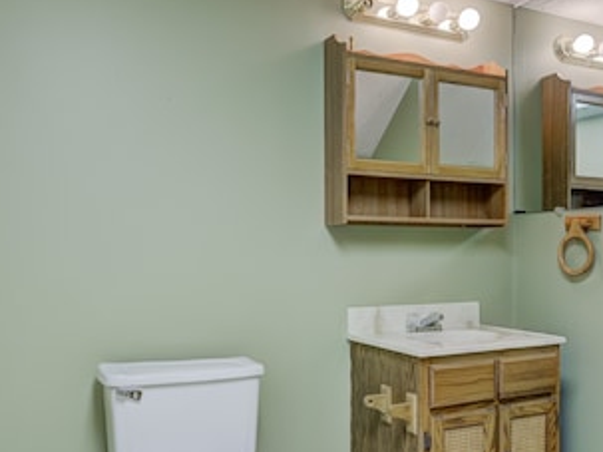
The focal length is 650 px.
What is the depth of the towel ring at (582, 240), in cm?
260.0
